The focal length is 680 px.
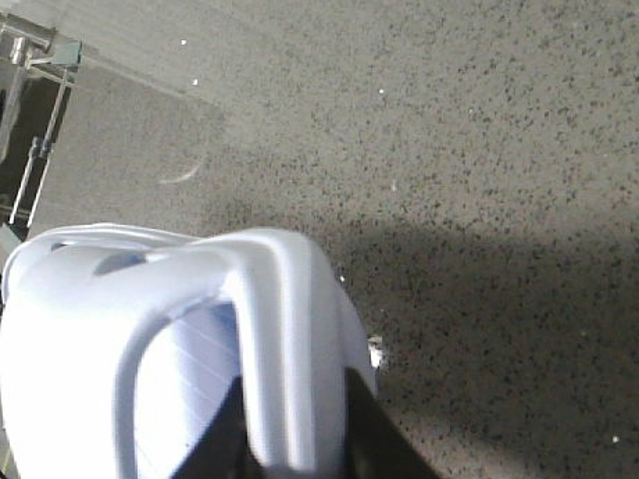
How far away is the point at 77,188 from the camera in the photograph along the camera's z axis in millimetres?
920

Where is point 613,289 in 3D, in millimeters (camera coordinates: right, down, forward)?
(115, 20, 276)

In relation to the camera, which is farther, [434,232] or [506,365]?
[434,232]

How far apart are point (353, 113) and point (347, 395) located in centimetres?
36.3

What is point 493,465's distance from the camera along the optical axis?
0.972 ft

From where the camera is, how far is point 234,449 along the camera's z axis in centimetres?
8.7

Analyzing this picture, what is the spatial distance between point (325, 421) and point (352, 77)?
0.395m

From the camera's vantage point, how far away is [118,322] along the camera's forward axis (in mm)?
140

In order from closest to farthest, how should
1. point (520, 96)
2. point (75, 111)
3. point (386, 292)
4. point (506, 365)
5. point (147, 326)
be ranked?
point (147, 326), point (506, 365), point (520, 96), point (386, 292), point (75, 111)

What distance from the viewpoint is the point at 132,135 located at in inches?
31.14

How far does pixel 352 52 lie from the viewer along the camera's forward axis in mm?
470

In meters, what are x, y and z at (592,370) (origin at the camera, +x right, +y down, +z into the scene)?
(0.106, 0.051, 0.273)

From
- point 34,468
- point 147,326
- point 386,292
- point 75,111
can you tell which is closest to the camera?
point 147,326

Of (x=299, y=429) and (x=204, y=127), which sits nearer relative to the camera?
(x=299, y=429)

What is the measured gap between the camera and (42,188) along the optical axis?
1.085 meters

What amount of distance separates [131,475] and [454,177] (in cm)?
25.5

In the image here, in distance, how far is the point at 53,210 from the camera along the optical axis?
3.251 ft

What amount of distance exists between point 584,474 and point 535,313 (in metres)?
0.067

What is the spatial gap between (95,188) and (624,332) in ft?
2.361

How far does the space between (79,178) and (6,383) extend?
2.549 ft

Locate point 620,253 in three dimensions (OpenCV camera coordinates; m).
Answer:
(0.118, 0.005, 0.278)

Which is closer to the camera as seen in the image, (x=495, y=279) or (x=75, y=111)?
(x=495, y=279)

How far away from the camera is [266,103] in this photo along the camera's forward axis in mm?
549
